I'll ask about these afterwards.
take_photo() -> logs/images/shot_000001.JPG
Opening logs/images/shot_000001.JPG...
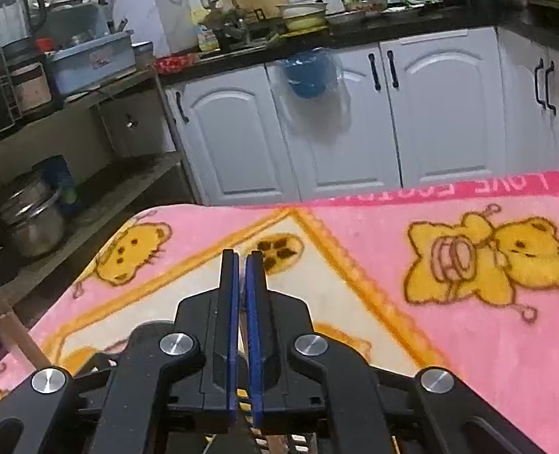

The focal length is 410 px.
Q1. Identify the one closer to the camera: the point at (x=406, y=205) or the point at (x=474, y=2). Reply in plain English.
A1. Comparing the point at (x=406, y=205) with the point at (x=474, y=2), the nearer to the camera is the point at (x=406, y=205).

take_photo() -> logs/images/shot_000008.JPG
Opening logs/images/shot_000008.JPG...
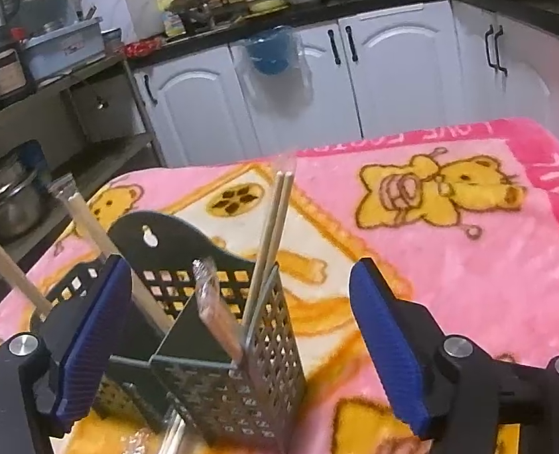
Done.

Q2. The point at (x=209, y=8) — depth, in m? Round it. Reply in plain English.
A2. The point at (x=209, y=8) has a depth from the camera of 1.7 m.

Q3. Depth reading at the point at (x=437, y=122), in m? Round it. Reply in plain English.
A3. The point at (x=437, y=122) lies at roughly 1.4 m from the camera.

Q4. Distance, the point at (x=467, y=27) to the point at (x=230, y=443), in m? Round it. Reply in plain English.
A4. The vector from the point at (x=467, y=27) to the point at (x=230, y=443) has a length of 1.2 m.

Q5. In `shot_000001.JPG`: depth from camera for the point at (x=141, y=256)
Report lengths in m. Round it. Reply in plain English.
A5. The point at (x=141, y=256) lies at roughly 0.6 m from the camera.

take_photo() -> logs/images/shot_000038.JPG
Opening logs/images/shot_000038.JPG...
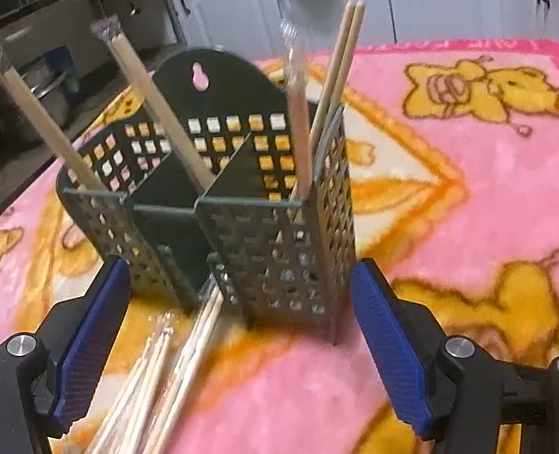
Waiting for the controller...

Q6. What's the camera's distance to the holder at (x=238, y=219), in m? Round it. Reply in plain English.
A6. In this image, the depth of the holder at (x=238, y=219) is roughly 0.2 m.

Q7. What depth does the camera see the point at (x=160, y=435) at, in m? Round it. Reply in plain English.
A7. Relative to the camera, the point at (x=160, y=435) sits at a depth of 0.2 m.

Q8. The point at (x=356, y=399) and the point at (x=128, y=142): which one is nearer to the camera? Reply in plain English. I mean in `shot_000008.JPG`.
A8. Of the point at (x=128, y=142) and the point at (x=356, y=399), the one nearer the lens is the point at (x=356, y=399).

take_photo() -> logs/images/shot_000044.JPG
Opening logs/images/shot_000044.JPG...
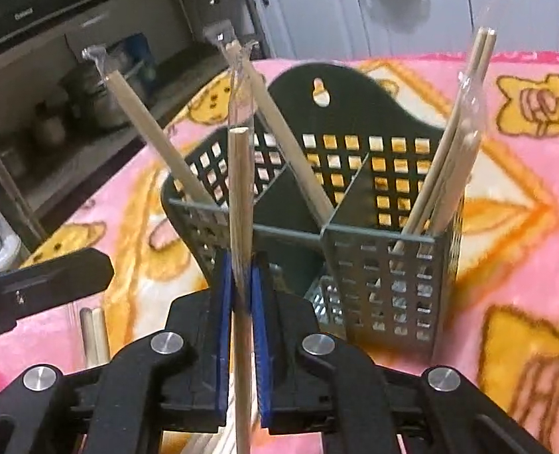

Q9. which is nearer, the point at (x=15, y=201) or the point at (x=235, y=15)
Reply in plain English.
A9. For the point at (x=15, y=201) versus the point at (x=235, y=15), closer to the camera is the point at (x=15, y=201).

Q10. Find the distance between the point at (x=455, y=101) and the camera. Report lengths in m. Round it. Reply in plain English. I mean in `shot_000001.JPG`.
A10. The camera is separated from the point at (x=455, y=101) by 1.2 m.

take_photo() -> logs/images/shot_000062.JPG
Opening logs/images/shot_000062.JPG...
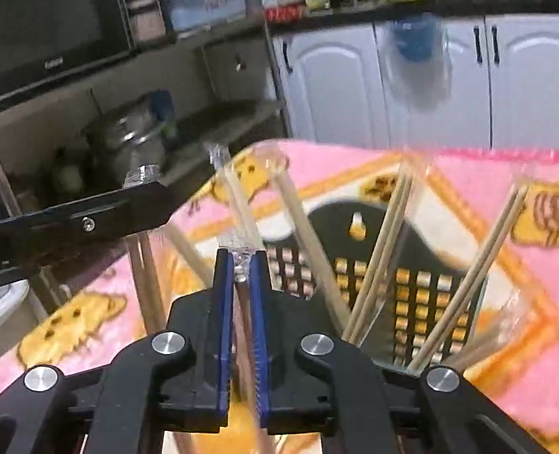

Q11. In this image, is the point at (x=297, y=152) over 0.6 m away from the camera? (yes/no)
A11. yes

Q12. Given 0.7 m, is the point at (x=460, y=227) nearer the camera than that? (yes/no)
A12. yes

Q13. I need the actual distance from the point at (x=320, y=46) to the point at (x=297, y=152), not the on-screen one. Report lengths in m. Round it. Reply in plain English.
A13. Between the point at (x=320, y=46) and the point at (x=297, y=152), the distance is 0.9 m.

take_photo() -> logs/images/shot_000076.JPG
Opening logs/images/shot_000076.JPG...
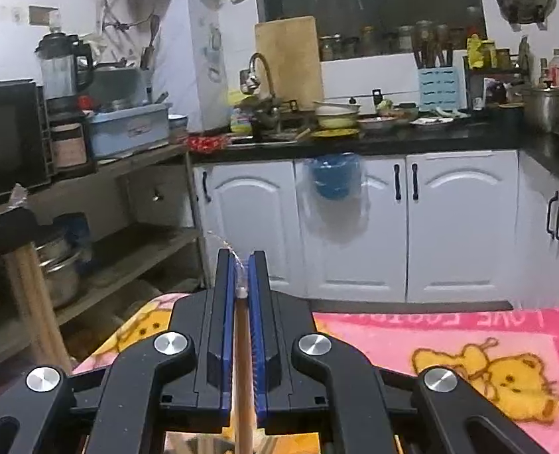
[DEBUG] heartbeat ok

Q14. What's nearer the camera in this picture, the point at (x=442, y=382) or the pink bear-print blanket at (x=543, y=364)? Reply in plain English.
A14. Of the two, the point at (x=442, y=382) and the pink bear-print blanket at (x=543, y=364), the one nearest the camera is the point at (x=442, y=382).

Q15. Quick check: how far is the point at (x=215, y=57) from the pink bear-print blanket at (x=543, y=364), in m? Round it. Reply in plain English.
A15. The Euclidean distance from the point at (x=215, y=57) to the pink bear-print blanket at (x=543, y=364) measures 1.9 m.

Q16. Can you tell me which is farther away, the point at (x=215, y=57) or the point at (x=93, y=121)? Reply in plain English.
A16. As for the point at (x=215, y=57) and the point at (x=93, y=121), the farther away is the point at (x=215, y=57).

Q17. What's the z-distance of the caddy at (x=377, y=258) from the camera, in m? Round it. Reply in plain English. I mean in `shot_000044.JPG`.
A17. Measured from the camera, the caddy at (x=377, y=258) is 0.2 m away.

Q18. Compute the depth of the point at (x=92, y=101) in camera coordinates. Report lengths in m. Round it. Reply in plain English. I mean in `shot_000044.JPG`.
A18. Relative to the camera, the point at (x=92, y=101) sits at a depth of 1.0 m.

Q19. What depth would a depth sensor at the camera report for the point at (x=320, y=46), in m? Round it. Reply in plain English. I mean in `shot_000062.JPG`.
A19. The point at (x=320, y=46) lies at roughly 1.4 m from the camera.

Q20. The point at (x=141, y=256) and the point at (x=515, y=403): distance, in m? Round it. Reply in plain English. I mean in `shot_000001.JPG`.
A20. As the crow flies, the point at (x=141, y=256) to the point at (x=515, y=403) is 0.6 m.

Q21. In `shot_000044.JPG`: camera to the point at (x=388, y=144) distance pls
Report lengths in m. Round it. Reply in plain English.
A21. The distance between the lens and the point at (x=388, y=144) is 0.2 m.

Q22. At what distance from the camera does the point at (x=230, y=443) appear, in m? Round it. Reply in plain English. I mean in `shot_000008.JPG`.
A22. The image puts the point at (x=230, y=443) at a depth of 0.3 m.

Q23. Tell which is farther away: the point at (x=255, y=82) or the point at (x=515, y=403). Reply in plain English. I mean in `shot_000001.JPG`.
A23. Given the point at (x=255, y=82) and the point at (x=515, y=403), the farther one from the lens is the point at (x=255, y=82).

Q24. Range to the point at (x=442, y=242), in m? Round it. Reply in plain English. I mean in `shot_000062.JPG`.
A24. The camera depth at the point at (x=442, y=242) is 0.4 m.

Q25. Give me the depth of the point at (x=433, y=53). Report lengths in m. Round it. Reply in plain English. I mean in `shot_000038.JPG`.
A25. The distance from the camera to the point at (x=433, y=53) is 0.5 m.

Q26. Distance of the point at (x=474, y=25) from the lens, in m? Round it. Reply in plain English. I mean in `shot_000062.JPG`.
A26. Along the camera's viewing axis, the point at (x=474, y=25) is 1.1 m out.

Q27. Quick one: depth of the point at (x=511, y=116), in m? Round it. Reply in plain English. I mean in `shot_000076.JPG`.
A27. The camera is separated from the point at (x=511, y=116) by 1.4 m.

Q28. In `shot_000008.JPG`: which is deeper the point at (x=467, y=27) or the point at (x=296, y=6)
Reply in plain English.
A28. Between the point at (x=467, y=27) and the point at (x=296, y=6), the one lying at greater depth is the point at (x=296, y=6).

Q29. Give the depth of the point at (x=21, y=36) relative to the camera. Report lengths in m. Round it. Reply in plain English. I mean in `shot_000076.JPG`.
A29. Looking through the camera, the point at (x=21, y=36) is about 1.1 m away.

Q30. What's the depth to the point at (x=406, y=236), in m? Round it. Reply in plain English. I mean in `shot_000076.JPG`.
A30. The depth of the point at (x=406, y=236) is 1.4 m.

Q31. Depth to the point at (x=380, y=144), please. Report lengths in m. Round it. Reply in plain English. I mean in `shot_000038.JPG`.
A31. The camera's distance to the point at (x=380, y=144) comes out to 0.4 m.

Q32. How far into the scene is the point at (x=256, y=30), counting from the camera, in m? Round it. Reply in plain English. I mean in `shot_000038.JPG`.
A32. The distance from the camera to the point at (x=256, y=30) is 1.4 m.

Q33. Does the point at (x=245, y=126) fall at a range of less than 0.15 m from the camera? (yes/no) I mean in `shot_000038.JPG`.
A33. no

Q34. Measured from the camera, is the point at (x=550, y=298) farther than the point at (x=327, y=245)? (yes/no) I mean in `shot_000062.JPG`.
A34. yes

